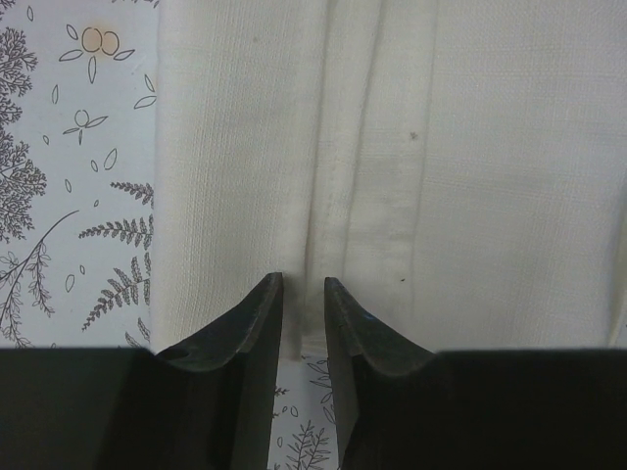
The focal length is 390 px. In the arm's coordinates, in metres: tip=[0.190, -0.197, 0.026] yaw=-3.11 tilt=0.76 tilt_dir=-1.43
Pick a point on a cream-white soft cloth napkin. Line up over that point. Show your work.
Cream-white soft cloth napkin: pixel (423, 152)
Where the gripper would land: (302, 283)
Offset right in the picture: about 0.044 m
Offset up in the picture: about 0.050 m
Picture right, in the arm's axes = (cos(yaw), sin(yaw)) = (cos(-3.11), sin(-3.11)) = (-1.000, -0.032)
Picture up, in the arm's axes = (-sin(yaw), cos(yaw)) = (0.032, -1.000)
Move = offset right * picture right + offset up * picture up = 0.044 * (-1.000, -0.032) + 0.050 * (0.032, -1.000) = (-0.042, -0.051) m
Target = tip + move = (0.190, -0.197) + (-0.042, -0.051) = (0.148, -0.248) m
Distance to move = sqrt((-0.042)^2 + (-0.051)^2) = 0.066 m
Lined up before moving (within 0.02 m)? 0.066 >= 0.02, so no
